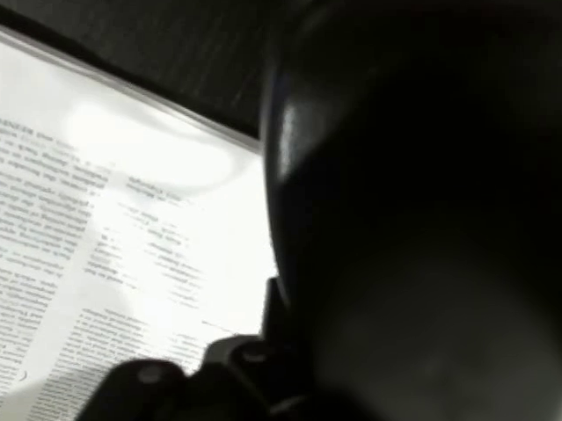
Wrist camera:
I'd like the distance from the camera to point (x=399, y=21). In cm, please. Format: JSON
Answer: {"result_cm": 10.6}
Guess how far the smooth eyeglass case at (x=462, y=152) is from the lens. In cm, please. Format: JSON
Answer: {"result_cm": 11.5}
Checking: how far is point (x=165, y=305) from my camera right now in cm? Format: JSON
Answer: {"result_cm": 28.7}
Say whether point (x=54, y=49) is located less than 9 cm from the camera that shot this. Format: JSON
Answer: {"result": false}
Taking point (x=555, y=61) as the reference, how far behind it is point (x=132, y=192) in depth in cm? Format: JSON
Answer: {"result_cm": 14.0}
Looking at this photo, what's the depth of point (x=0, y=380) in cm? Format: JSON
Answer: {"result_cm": 31.5}
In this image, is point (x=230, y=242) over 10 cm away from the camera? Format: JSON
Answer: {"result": true}
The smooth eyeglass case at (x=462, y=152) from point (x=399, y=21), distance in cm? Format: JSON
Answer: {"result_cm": 2.6}
